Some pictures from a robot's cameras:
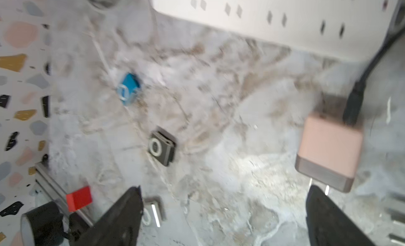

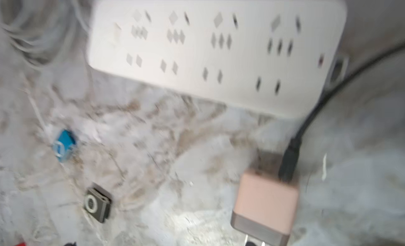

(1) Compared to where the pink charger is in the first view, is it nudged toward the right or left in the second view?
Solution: left
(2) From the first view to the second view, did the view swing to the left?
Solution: no
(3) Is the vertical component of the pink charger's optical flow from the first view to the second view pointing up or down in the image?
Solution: down
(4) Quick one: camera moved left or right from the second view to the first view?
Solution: left
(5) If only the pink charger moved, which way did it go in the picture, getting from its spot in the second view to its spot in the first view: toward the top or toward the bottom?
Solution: toward the top
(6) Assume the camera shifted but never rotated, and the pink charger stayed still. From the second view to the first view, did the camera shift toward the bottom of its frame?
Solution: yes
